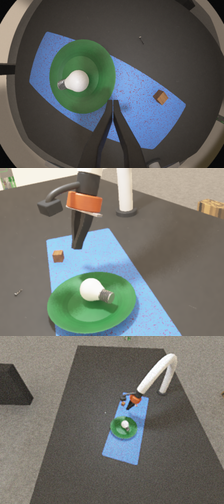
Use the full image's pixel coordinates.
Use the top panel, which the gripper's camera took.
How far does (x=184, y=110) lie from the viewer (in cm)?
20.0

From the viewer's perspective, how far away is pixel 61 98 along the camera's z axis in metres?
0.19

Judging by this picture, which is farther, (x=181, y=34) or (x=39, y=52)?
(x=39, y=52)

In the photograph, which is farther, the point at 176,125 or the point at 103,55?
the point at 176,125

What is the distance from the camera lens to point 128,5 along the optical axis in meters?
0.17

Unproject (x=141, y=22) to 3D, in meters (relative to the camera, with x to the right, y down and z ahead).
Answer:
(0.090, -0.186, 0.176)

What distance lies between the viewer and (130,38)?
184mm

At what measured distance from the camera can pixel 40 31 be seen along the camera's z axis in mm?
185

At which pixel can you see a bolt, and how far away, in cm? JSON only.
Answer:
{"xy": [141, 40], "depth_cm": 17.9}

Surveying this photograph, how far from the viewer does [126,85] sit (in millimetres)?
198

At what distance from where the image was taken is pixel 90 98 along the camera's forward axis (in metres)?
0.20

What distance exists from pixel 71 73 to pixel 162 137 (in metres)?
0.38

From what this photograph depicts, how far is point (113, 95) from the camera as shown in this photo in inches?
7.94

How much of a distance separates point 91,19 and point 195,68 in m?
0.42

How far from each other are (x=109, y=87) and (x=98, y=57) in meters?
0.08

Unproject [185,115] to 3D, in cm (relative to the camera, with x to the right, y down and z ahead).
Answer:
(29.9, 12.8, 20.2)

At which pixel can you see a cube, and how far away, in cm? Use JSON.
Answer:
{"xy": [160, 97], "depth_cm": 17.1}

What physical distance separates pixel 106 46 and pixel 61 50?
129 millimetres

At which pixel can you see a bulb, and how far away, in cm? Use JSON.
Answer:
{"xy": [74, 81], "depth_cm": 14.6}

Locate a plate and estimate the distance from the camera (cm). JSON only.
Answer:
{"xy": [96, 70], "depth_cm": 19.2}

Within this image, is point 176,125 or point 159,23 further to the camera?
point 176,125
